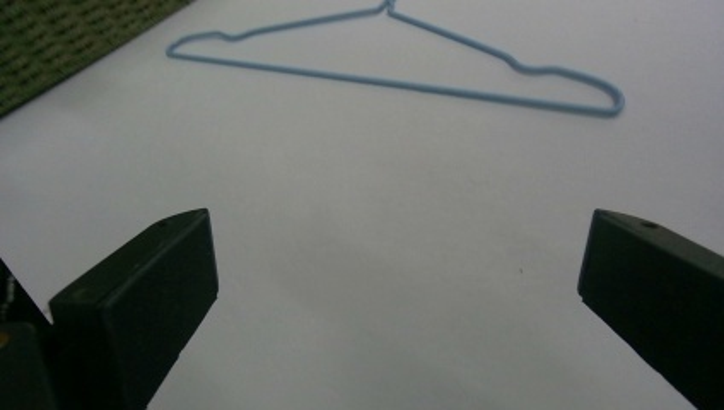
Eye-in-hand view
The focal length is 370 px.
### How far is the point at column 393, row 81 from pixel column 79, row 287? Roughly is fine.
approx. 264 mm

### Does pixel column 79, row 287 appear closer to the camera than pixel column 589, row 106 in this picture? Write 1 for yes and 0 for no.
1

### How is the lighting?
Rather dim and soft

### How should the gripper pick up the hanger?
Pinch its thin wire gently

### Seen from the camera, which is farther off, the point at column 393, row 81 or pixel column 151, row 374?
the point at column 393, row 81

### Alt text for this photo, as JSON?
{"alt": "A blue clothes hanger on a white surface, seen between two dark gripper jaws"}

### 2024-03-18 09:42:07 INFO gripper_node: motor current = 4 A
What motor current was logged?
The logged motor current was 4 A.

